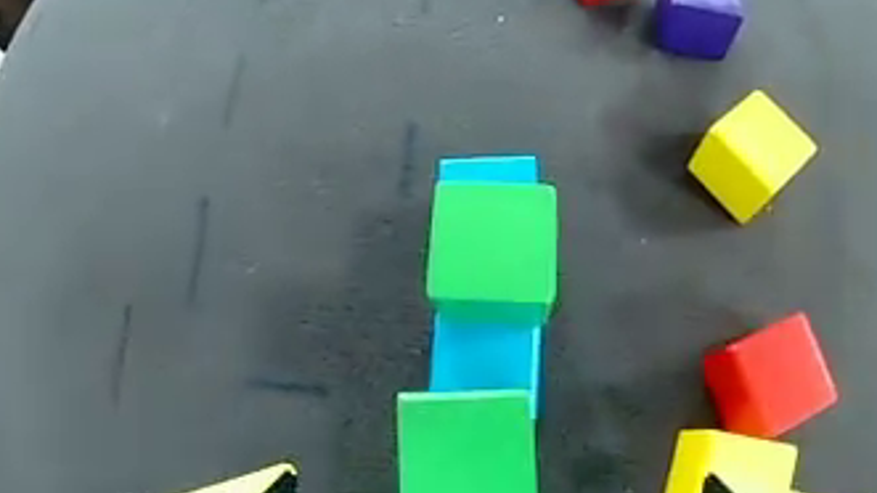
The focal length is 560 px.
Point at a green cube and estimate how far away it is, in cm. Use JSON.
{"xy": [467, 443], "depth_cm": 12.0}
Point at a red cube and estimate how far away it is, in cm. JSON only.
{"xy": [769, 380], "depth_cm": 14.9}
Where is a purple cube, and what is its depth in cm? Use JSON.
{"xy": [698, 19], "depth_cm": 19.5}
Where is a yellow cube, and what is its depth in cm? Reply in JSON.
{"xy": [751, 152], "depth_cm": 16.9}
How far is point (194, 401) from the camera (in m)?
0.182
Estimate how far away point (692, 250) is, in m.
0.193
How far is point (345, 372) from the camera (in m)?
0.184
